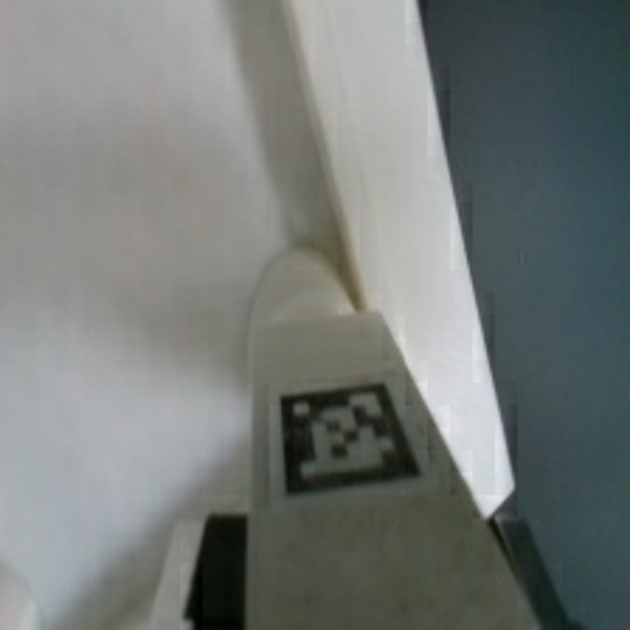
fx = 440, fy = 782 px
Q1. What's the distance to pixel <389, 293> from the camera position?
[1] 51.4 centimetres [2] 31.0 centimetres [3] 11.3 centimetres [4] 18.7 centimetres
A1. [3]

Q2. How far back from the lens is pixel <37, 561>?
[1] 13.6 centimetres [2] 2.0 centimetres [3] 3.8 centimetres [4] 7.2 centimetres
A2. [1]

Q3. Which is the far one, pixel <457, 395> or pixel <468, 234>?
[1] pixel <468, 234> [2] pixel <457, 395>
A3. [1]

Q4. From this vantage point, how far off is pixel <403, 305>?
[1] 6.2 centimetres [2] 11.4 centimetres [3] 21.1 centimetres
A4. [2]

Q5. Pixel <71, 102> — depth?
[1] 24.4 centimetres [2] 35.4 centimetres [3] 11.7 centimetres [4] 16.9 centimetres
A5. [3]

